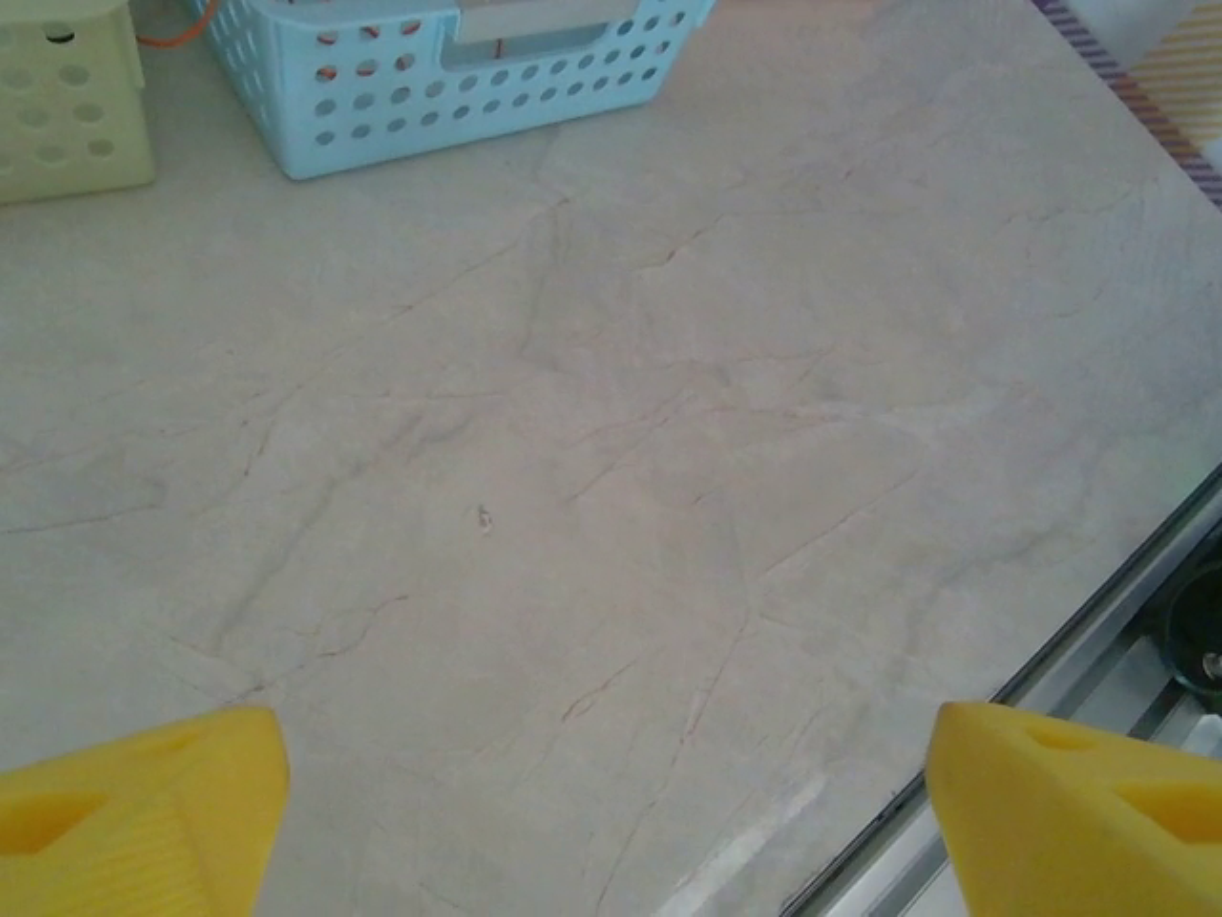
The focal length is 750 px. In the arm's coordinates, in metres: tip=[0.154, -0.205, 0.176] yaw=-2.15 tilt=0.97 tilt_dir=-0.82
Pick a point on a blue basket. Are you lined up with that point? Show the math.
Blue basket: at (478, 77)
Going straight down, the gripper lands at: (432, 803)
Gap right in the image: about -0.014 m, after correcting for the viewing angle (in raw pixels, the point is right of the landing spot)
Gap up in the image: about 0.256 m
Image right, in the arm's axes = (cos(yaw), sin(yaw)) = (cos(-2.15), sin(-2.15)) = (-0.547, -0.837)
Image up, in the arm's axes = (-sin(yaw), cos(yaw)) = (0.837, -0.547)
Move = gap right * image right + gap up * image up = -0.014 * (-0.547, -0.837) + 0.256 * (0.837, -0.547) = (0.222, -0.128) m
New position = tip + move = (0.154, -0.205) + (0.222, -0.128) = (0.376, -0.333) m
Distance to move = sqrt(0.222^2 + (-0.128)^2) = 0.256 m
Lined up (within 0.02 m)? 0.256 >= 0.02, so no
